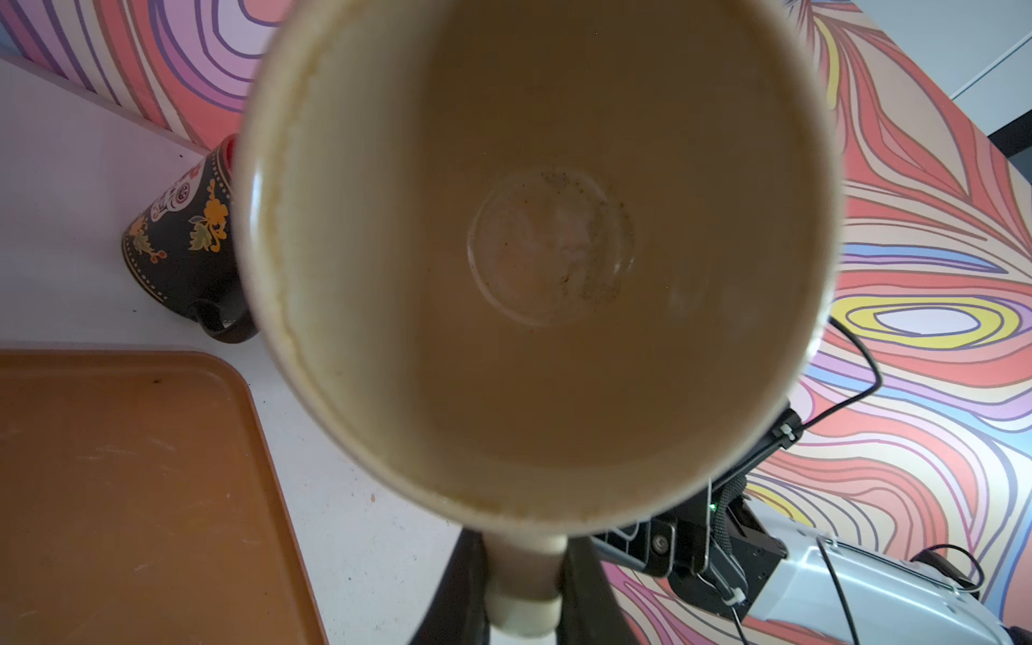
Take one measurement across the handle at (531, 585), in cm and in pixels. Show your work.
Physical span ~ 1.3 cm
Edges: (486, 585), (560, 585)
Apparent span = 560 - 486 = 74 px
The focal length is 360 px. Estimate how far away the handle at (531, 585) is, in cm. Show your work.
Distance from the camera = focal length * physical span / apparent span = 360 * 1.3 / 74 = 6.3 cm
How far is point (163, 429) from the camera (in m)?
0.236
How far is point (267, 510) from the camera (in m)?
0.268
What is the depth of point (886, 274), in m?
0.580
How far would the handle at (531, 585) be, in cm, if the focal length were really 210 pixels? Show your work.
Distance from the camera = focal length * physical span / apparent span = 210 * 1.3 / 74 = 3.7 cm
